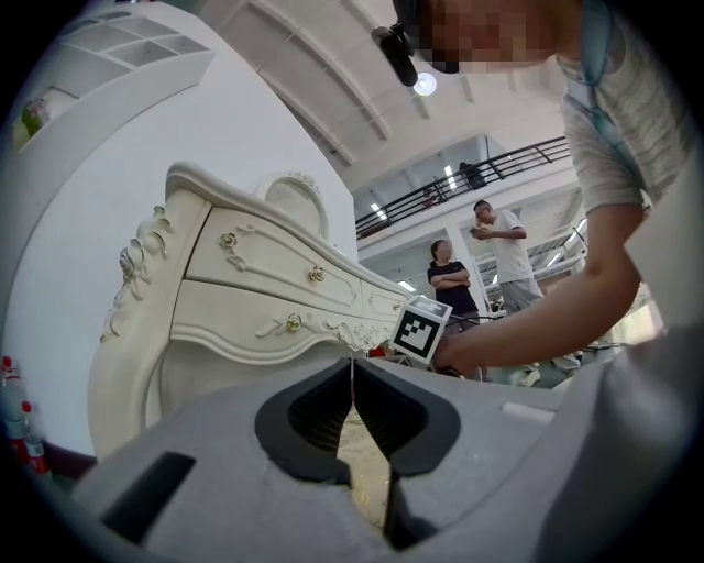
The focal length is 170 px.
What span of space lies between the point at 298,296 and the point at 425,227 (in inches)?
125.38

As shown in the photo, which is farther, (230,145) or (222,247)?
(230,145)

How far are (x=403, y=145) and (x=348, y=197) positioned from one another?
321.3 cm

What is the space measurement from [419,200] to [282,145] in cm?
332.5

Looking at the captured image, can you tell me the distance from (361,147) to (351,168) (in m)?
0.690

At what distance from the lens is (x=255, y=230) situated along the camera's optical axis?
8.91 inches

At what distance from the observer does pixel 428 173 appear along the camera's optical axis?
143.66 inches

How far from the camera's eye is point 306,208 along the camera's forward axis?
104.5 cm

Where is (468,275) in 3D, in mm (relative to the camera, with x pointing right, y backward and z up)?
(1043, -1321, 36)

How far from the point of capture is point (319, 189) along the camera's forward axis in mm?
1171

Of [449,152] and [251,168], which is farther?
[449,152]

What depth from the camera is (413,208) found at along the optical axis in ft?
11.292

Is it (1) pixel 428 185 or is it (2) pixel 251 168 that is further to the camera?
(1) pixel 428 185

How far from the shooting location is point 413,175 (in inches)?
148.23

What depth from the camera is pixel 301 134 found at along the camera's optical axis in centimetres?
120.8

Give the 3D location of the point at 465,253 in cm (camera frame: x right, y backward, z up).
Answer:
(179.7, -231.6, 41.3)

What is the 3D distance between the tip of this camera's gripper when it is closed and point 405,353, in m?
0.133

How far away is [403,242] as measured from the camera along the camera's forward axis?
3.172m

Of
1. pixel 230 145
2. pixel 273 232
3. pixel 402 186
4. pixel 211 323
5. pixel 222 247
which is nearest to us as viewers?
pixel 211 323

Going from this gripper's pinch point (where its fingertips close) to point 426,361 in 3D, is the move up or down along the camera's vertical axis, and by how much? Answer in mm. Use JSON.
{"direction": "down", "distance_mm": 54}

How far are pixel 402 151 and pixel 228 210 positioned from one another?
4.541 m

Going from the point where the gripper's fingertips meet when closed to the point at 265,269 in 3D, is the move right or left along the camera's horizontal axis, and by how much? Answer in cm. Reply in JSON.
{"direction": "left", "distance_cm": 13.5}

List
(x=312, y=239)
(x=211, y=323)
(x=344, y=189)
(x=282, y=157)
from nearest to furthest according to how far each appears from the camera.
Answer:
(x=211, y=323) → (x=312, y=239) → (x=282, y=157) → (x=344, y=189)

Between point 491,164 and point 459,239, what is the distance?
1900 mm

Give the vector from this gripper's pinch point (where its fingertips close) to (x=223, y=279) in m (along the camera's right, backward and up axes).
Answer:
(-0.173, -0.072, 0.053)

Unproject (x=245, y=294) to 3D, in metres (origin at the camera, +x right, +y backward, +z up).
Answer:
(-0.142, -0.198, -0.020)

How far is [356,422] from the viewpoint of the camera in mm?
180
